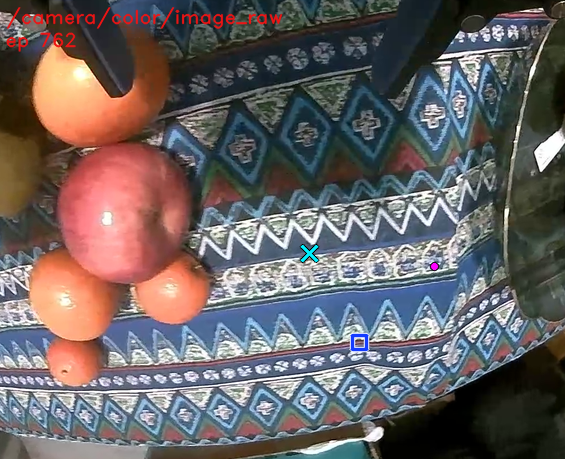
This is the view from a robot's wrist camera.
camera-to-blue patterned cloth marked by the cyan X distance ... 215mm.
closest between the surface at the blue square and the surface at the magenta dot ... The surface at the magenta dot.
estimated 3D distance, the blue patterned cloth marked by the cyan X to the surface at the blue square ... 86mm.
